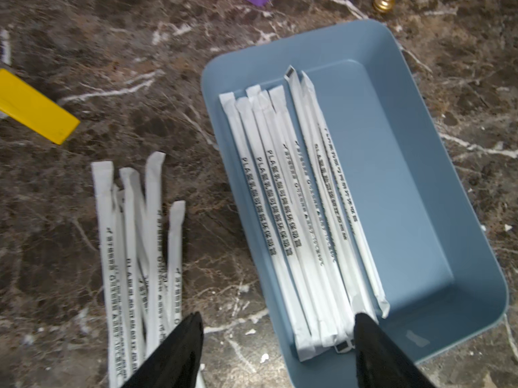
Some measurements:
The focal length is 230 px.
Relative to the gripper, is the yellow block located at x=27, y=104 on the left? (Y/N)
Y.

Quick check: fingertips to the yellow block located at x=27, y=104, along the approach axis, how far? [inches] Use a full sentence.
To be level with the yellow block located at x=27, y=104, the gripper must still advance 5.7 in.

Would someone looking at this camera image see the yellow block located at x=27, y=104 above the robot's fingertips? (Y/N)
Y.

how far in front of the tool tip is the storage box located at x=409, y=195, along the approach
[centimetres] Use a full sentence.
In the gripper's forward direction, the gap from the tips to the storage box located at x=409, y=195 measures 14.2 cm.

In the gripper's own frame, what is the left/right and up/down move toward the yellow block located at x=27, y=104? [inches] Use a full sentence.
The sideways and vertical offset from the gripper's axis to the yellow block located at x=27, y=104 is 8.4 in left and 2.6 in up.

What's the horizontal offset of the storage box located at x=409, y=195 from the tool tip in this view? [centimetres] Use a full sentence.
The side-to-side move that centers the gripper on the storage box located at x=409, y=195 is 13.9 cm right.

